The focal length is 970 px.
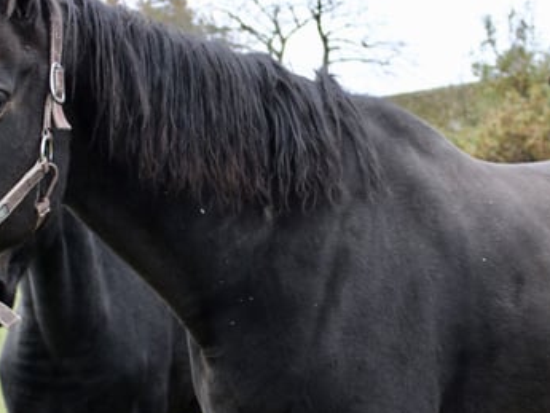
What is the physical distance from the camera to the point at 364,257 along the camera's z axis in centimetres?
196

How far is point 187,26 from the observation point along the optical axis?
4.70 meters

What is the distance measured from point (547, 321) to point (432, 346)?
323 mm

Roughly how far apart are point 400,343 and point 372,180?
0.36m

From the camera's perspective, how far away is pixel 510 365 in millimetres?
2059

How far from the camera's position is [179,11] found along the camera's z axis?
4927 millimetres

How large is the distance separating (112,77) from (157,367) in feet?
4.68

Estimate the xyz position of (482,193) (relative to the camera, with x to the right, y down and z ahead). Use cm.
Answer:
(48, -3, 222)

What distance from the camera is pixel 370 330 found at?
74.7 inches

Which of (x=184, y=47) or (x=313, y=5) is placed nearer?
(x=184, y=47)

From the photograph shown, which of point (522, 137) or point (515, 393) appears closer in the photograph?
point (515, 393)

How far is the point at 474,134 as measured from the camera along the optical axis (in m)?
6.49

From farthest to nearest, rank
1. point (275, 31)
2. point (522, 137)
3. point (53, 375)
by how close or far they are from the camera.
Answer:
1. point (522, 137)
2. point (275, 31)
3. point (53, 375)

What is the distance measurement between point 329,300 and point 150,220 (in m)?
0.39

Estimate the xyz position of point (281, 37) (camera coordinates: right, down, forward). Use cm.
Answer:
(3, -70, 403)

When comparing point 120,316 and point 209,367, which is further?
point 120,316

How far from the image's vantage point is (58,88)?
1785mm

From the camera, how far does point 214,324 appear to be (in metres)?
1.94

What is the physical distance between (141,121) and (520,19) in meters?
4.66

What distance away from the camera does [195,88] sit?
1943 mm

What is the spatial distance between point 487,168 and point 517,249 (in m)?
0.29

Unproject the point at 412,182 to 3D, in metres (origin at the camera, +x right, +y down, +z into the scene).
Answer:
(0.30, -0.05, 2.13)

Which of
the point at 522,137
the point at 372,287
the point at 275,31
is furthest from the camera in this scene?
the point at 522,137
